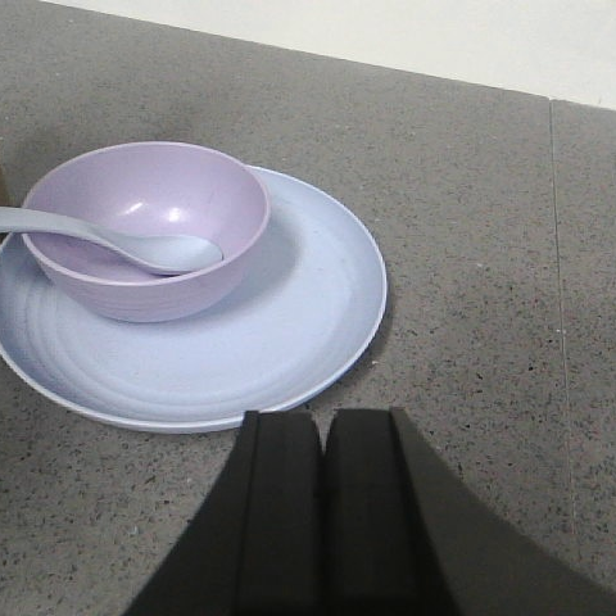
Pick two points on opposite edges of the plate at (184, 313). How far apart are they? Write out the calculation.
Actual size ≈ 20.5 cm
Edge pixels: (6, 362), (381, 260)
Size in pixels = √((381 − 6)² + (362 − 260)²) = 389 px
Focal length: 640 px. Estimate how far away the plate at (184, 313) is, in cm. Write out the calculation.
Distance from the camera = focal length × actual size ÷ size in pixels = 640 × 20.5 ÷ 389 = 33.7 cm
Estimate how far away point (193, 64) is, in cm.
62.0
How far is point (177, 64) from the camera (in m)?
0.62
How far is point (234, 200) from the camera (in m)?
0.39
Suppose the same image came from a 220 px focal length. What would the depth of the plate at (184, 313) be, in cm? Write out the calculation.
Distance from the camera = focal length × actual size ÷ size in pixels = 220 × 20.5 ÷ 389 = 11.6 cm
